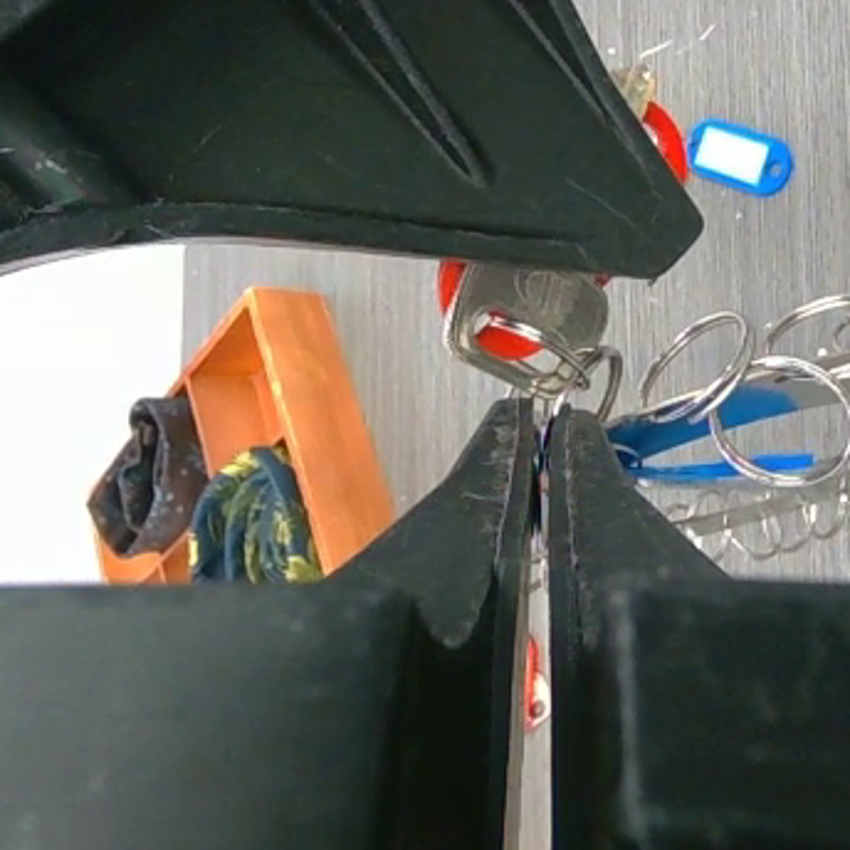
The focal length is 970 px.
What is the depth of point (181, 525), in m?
0.57
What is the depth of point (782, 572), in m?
0.35
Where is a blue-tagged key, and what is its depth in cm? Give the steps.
Position in the image: (732, 156)
Endpoints: (730, 184), (749, 128)
Size in pixels = √((749 - 730)² + (184 - 128)²) = 59 px
Physical size ≈ 2.3 cm
Distance from the camera = focal length · physical size / size in pixels = 970 · 2.3 / 59 = 37.8 cm
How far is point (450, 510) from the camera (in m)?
0.10
